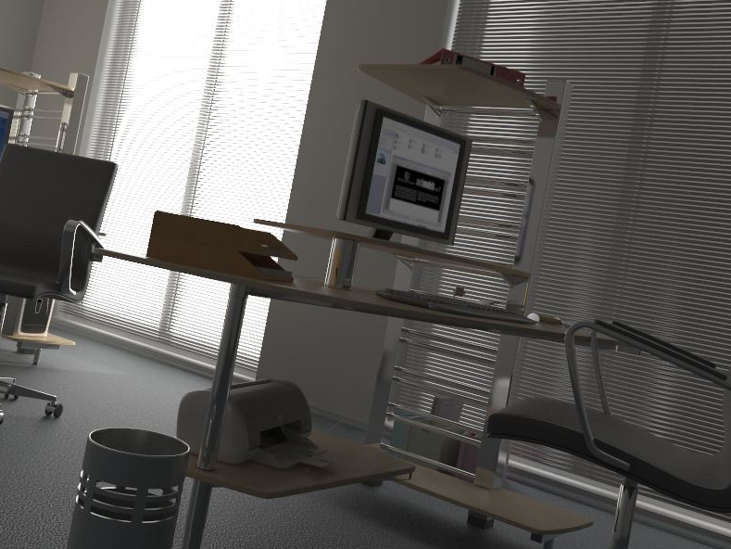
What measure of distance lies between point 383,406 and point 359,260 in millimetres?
1310

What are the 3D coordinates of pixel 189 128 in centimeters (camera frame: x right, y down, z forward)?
(-117, -97, 539)

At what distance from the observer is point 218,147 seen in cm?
505

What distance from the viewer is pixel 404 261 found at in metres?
3.05

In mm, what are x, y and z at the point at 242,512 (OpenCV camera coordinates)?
(-377, 726, 2527)

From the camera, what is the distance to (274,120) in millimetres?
4841

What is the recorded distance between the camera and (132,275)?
17.7 feet

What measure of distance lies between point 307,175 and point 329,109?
0.38 meters

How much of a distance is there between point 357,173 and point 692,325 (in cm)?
172

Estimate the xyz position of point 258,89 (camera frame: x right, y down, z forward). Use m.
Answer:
(-0.65, -1.12, 4.90)

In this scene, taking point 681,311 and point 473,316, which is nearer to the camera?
point 473,316

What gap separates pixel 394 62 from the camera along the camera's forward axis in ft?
14.1

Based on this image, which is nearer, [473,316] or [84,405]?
[473,316]

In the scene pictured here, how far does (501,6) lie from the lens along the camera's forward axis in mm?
4045

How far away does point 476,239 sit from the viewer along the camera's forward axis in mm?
4003

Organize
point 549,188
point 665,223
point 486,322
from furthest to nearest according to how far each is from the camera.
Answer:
1. point 665,223
2. point 549,188
3. point 486,322

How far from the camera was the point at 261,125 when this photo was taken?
4.85m

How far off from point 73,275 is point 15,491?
1.20m

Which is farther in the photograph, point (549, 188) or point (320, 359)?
point (320, 359)

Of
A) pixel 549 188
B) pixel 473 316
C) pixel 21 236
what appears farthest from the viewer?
pixel 21 236

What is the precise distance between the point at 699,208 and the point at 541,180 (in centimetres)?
98

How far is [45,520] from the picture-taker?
2.15m

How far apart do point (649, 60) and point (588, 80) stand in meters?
0.27
